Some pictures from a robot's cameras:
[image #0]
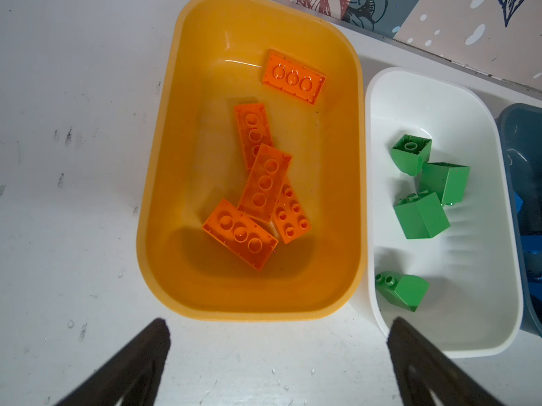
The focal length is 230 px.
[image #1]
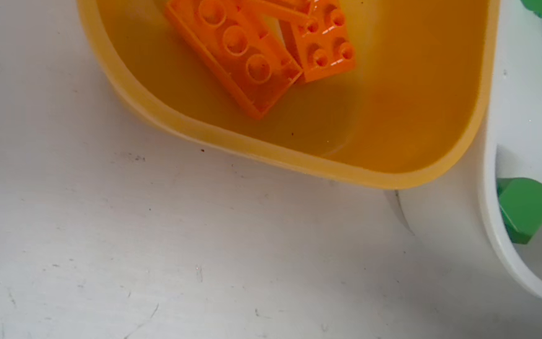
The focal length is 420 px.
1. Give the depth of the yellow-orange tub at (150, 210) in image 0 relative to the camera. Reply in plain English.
The camera is separated from the yellow-orange tub at (150, 210) in image 0 by 5.9 inches.
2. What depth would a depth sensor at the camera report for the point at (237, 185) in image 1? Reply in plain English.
In camera coordinates, the point at (237, 185) in image 1 has a depth of 8.1 inches.
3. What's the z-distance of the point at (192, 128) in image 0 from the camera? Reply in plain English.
The point at (192, 128) in image 0 sits 8.8 inches from the camera.
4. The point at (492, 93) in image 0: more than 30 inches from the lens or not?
No
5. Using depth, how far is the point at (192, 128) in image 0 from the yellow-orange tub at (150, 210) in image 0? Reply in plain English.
The segment joining the point at (192, 128) in image 0 and the yellow-orange tub at (150, 210) in image 0 has a length of 4.1 inches.
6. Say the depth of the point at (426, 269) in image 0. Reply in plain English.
The point at (426, 269) in image 0 has a depth from the camera of 10.3 inches.
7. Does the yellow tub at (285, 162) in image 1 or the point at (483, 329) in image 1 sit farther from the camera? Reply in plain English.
As for the yellow tub at (285, 162) in image 1 and the point at (483, 329) in image 1, the farther away is the point at (483, 329) in image 1.
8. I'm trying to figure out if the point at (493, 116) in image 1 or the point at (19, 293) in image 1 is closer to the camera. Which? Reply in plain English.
Between the point at (493, 116) in image 1 and the point at (19, 293) in image 1, the one more in the foreground is the point at (19, 293) in image 1.
